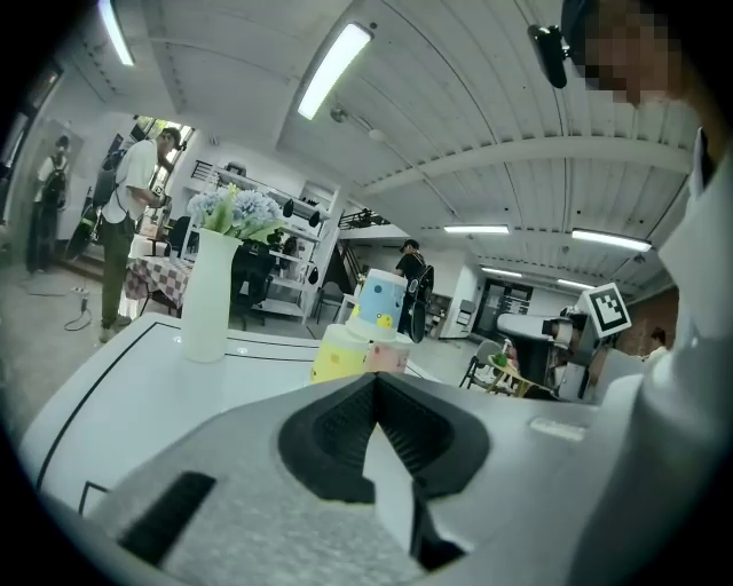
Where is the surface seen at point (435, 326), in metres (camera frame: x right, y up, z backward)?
(1.843, -1.105, -4.822)

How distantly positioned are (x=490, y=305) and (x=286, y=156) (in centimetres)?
652.4

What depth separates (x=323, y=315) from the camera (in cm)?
354.9

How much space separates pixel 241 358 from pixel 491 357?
1629mm

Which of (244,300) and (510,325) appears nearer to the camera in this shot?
(510,325)

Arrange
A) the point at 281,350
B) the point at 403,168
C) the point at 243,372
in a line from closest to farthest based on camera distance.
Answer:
the point at 243,372
the point at 281,350
the point at 403,168

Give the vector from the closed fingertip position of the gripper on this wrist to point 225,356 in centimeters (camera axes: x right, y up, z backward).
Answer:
(-31.2, -8.6, -17.0)

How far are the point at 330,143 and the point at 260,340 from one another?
121.68 inches

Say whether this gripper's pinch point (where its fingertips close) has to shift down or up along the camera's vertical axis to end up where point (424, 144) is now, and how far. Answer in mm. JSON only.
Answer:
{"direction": "up", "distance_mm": 1945}

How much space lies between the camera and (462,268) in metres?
4.697

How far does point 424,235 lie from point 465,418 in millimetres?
5042

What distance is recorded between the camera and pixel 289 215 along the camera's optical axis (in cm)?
228.5

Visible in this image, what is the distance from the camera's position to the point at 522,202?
6.654 ft

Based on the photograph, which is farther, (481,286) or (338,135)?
(481,286)

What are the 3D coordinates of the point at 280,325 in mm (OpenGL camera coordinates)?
(-1370, -544, -2356)

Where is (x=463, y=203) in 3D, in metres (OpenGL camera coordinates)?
(1.690, 1.607, -2.822)

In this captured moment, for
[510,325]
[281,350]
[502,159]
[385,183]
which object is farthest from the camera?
[385,183]

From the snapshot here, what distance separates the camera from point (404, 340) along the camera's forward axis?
24.9 centimetres

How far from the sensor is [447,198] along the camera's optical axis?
288.0 cm

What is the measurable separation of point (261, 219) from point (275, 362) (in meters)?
0.300

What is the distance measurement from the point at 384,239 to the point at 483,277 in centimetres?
365.6

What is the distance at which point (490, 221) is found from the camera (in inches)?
117.72

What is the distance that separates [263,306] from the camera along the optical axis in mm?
2397

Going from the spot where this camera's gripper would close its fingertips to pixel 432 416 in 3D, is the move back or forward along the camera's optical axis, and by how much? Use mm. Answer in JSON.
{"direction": "back", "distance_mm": 39}

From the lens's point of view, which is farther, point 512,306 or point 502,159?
point 512,306

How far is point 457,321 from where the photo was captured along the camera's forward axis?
4.803 metres

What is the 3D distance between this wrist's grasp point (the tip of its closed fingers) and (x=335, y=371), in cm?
9.0
